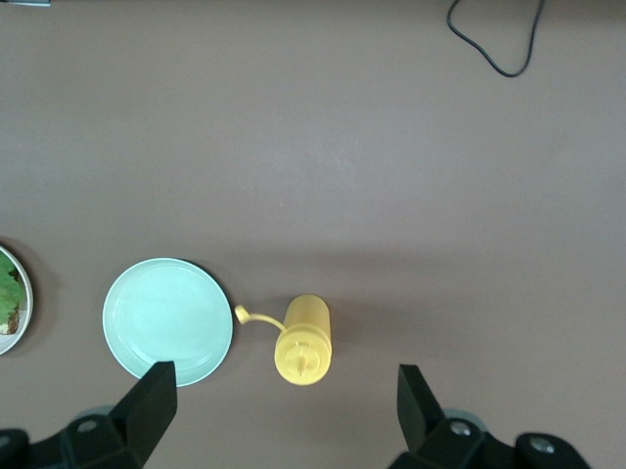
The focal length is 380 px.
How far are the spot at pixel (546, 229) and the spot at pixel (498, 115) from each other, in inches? 7 in
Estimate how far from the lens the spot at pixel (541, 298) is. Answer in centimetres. 56 cm
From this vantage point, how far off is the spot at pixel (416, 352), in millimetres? 571 mm
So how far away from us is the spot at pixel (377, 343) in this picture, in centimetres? 57 cm
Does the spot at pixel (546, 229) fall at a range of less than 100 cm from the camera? yes
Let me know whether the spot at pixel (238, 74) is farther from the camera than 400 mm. yes
